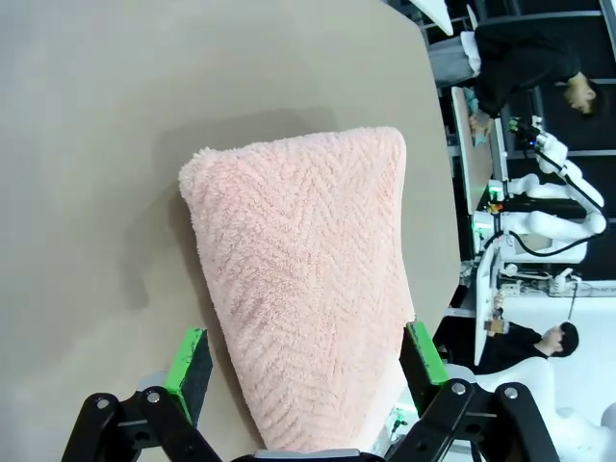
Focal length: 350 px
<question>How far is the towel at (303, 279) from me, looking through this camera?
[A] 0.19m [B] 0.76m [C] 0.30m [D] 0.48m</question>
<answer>A</answer>
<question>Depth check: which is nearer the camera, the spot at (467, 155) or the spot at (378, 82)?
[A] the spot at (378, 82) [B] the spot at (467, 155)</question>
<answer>A</answer>
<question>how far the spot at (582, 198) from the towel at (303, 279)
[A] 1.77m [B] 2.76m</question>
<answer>A</answer>
